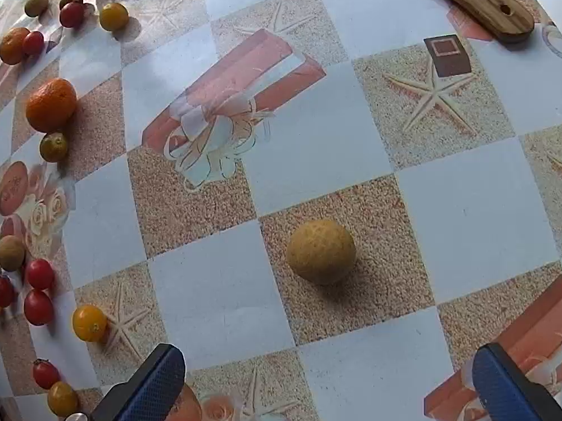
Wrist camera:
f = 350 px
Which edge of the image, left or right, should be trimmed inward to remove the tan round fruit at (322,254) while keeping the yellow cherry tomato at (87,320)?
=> Right
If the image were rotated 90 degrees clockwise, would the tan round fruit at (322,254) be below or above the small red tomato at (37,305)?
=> Below
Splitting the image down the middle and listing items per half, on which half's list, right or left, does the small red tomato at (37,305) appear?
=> Left
